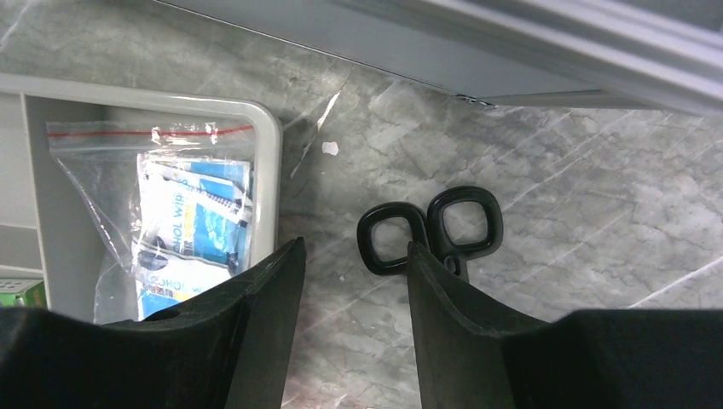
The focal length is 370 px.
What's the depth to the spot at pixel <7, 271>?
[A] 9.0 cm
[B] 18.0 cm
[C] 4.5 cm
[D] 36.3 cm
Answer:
[B] 18.0 cm
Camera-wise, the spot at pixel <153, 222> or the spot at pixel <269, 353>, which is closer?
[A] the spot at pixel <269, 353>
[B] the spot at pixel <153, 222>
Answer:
[A] the spot at pixel <269, 353>
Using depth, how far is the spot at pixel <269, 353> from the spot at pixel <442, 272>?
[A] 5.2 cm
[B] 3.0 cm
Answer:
[A] 5.2 cm
